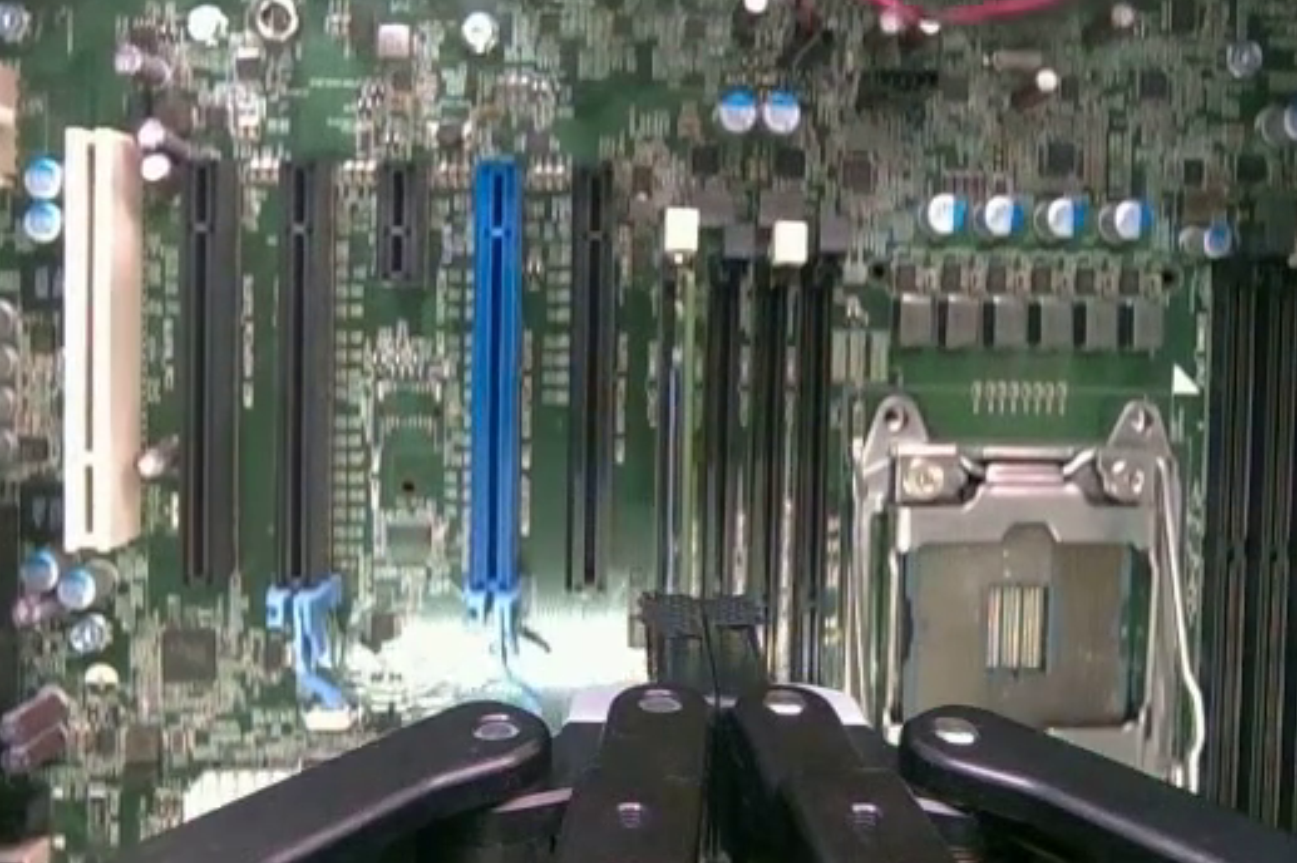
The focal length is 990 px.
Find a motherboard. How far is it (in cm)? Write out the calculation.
Location: (470, 317)
Edges: (14, 412), (1213, 404)
Span in pixels = sqrt((1213 - 14)**2 + (412 - 404)**2) = 1199 px
Real span ~ 26.8 cm
Depth = focal length * real span / span in pixels = 990 * 26.8 / 1199 = 22.1 cm
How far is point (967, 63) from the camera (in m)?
0.220
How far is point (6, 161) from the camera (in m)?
0.208
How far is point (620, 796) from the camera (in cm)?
8.7
